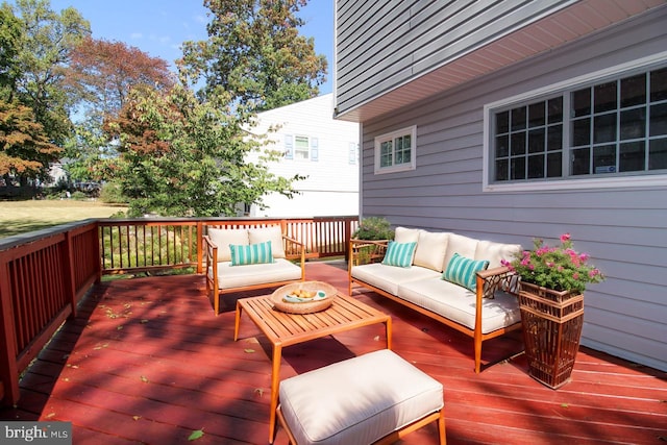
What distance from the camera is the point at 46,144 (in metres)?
19.1

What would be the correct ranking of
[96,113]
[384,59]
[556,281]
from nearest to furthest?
1. [556,281]
2. [384,59]
3. [96,113]

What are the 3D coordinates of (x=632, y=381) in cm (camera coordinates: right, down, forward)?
(211, 113, 226)

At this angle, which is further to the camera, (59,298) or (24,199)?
(24,199)

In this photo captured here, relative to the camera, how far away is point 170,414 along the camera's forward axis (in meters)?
1.92

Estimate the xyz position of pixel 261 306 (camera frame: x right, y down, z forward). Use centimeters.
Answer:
(-61, 71, 271)

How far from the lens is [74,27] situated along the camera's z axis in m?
22.7

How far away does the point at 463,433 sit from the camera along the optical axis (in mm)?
1755

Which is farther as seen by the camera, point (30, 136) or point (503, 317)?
point (30, 136)

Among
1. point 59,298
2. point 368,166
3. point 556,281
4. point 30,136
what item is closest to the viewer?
point 556,281

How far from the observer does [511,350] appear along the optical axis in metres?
2.72

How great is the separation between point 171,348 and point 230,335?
1.68 ft

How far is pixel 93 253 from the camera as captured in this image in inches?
182

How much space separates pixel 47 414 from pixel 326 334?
1.73m

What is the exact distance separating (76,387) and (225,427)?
1219 mm

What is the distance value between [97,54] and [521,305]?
26.3 metres

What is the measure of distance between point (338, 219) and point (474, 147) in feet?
10.6

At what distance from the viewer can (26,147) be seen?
18.3 metres

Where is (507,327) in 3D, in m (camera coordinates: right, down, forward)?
(1.38, 0.83, 2.54)

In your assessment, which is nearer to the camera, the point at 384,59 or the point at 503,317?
the point at 503,317

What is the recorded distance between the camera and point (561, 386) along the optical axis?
2.20 meters

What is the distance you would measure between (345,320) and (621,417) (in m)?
1.73

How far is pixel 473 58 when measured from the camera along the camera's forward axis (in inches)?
127
